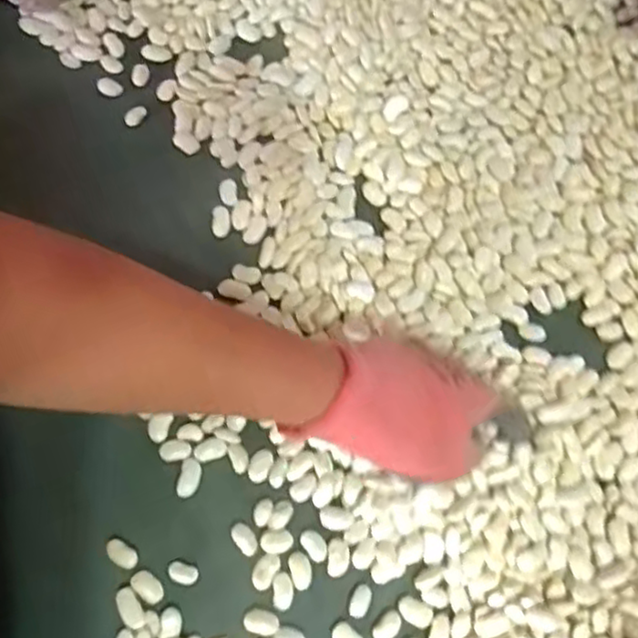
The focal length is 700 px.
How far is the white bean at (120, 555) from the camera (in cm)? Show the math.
Edge pixels: (106, 542), (136, 565)
Actual size: about 2.3 cm
Size in the image = sqrt((136 - 106)^2 + (565 - 542)^2) = 38 px
Depth = focal length * actual size / size in the image = 700 * 2.3 / 38 = 42.4 cm
